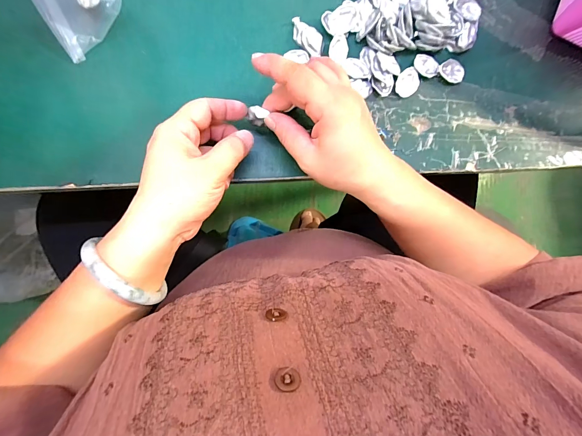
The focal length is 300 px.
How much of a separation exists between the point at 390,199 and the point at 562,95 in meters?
0.248

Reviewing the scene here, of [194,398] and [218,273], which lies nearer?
[194,398]

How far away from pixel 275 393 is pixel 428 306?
0.099 m

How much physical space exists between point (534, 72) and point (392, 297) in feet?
1.007

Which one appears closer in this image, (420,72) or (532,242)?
(420,72)

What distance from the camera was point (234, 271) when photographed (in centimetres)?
29.5

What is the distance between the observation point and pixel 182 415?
137 mm

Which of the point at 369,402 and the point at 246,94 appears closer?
the point at 369,402

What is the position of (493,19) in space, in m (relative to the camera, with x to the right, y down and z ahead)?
(0.210, -0.206, 0.315)

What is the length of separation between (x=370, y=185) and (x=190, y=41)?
0.219 meters

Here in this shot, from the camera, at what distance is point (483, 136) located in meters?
0.308

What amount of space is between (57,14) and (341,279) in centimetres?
33.7

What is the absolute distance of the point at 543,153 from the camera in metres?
0.314

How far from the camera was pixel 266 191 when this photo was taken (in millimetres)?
999

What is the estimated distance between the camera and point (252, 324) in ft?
0.567

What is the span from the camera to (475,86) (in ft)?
1.019

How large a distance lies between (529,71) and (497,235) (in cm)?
19.2

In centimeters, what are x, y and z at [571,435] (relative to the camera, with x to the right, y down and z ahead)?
(11.6, 9.0, 12.6)

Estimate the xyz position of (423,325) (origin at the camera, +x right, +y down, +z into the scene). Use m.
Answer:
(0.073, 0.059, 0.167)

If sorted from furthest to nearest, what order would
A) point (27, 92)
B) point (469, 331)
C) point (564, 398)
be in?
point (27, 92), point (469, 331), point (564, 398)

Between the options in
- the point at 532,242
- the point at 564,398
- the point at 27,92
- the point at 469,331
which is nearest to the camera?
the point at 564,398

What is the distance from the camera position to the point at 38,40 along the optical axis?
0.274 meters

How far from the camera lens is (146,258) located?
207 mm
